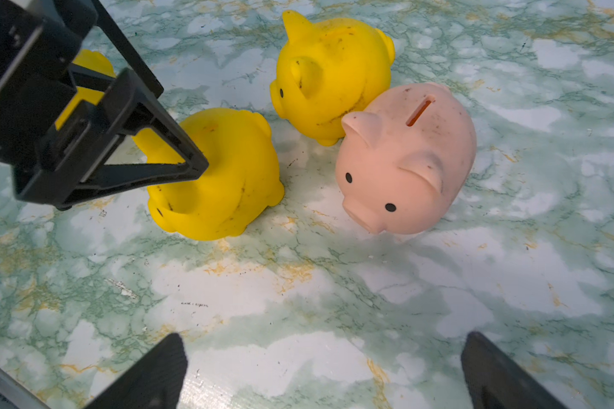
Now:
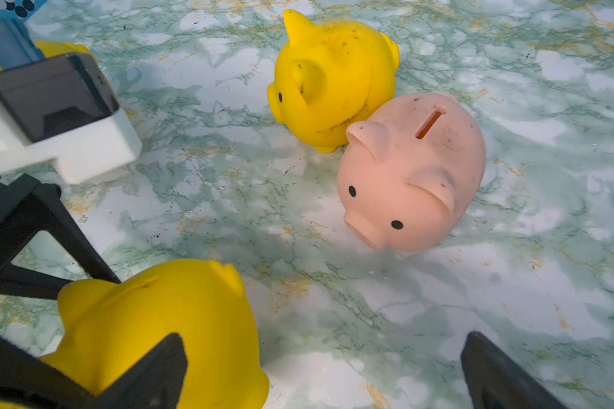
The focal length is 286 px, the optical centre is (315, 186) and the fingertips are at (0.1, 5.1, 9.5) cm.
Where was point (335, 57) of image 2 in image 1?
[332, 53]
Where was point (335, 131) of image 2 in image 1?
[333, 123]
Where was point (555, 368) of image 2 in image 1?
[547, 343]
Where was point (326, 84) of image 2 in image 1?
[323, 79]
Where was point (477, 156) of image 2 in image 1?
[466, 141]
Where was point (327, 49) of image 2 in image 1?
[324, 46]
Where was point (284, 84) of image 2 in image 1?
[284, 80]
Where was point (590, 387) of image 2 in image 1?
[581, 360]
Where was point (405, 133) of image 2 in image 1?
[396, 121]
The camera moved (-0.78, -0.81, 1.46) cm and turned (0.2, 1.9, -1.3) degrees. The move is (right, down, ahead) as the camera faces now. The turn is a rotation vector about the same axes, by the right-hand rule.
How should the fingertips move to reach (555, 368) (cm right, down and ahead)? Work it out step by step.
Match in image 1: (547, 343)
Lens distortion: small
Without the rotation = (547, 343) rotated by (-0.2, -1.9, 1.3) degrees = (529, 345)
Disparity in x = 529 − 555 = -26 px
Pixels from centre = 529 − 315 = 214 px
Depth = (focal length × move right − pixels from centre × move ahead) ÷ disparity = (286 × (-0.78) − 214 × 1.46) ÷ (-26) = (-223.08 − 312.44) ÷ (-26) = -535.52 ÷ (-26) = 20.6 cm
Right of the camera ≈ 17.2 cm
Down from the camera ≈ 12.3 cm
From the fingertips = (right, down, depth) − fingertips = (17.2, 12.3, 20.6) − (0.1, 5.1, 9.5) = (17.1, 7.2, 11.1) cm
Is that point where the fingertips would close? no
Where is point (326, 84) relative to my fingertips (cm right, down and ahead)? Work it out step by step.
Match in image 1: (323, 79)
Lens distortion: small
Without the rotation = (323, 79) rotated by (-0.2, -1.9, 1.3) degrees = (316, 80)
Disparity in x = 316 − 326 = -10 px
Pixels from centre = 316 − 315 = 1 px
Depth = (focal length × move right − pixels from centre × move ahead) ÷ disparity = (286 × (-0.78) − 1 × 1.46) ÷ (-10) = (-223.08 − 1.46) ÷ (-10) = -224.54 ÷ (-10) = 22.5 cm
Right of the camera ≈ 0.8 cm
Down from the camera ≈ -7.5 cm
From the fingertips = (right, down, depth) − fingertips = (0.8, -7.5, 22.5) − (0.1, 5.1, 9.5) = (0.7, -12.6, 13.0) cm
Is that point where the fingertips would close? no
